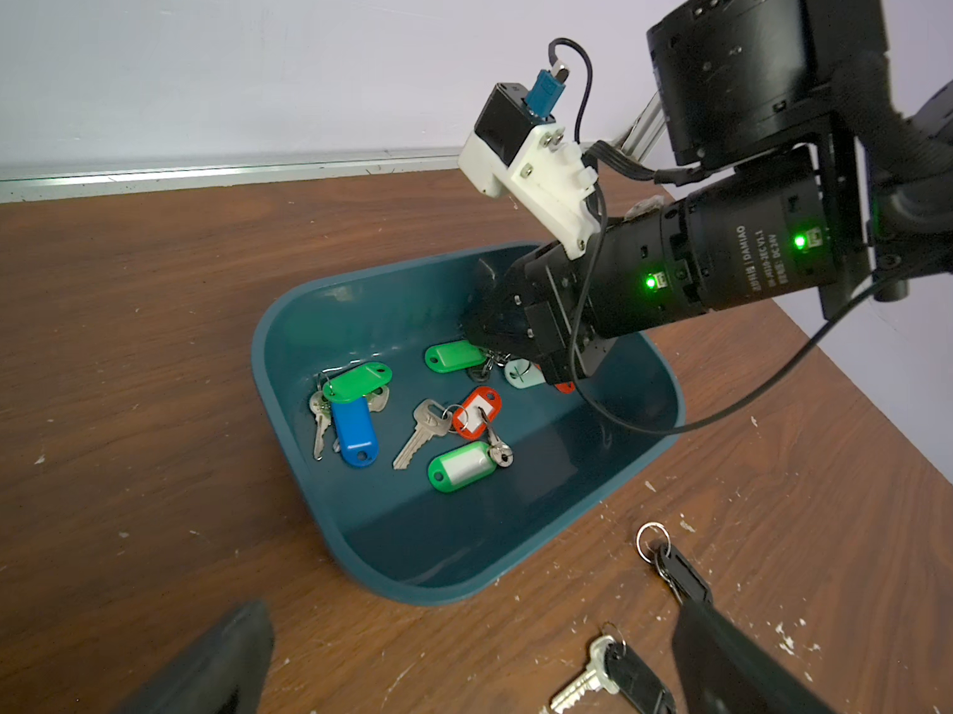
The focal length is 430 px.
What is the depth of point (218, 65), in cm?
31.2
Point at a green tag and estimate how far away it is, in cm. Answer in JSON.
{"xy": [461, 466], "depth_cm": 27.0}
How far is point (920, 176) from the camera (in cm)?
13.5
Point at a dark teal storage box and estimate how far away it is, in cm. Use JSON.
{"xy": [423, 545], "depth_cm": 24.3}
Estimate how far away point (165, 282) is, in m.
0.277
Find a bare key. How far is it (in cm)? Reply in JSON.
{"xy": [431, 423], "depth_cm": 28.5}
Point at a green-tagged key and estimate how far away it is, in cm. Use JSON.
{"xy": [368, 376], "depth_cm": 27.9}
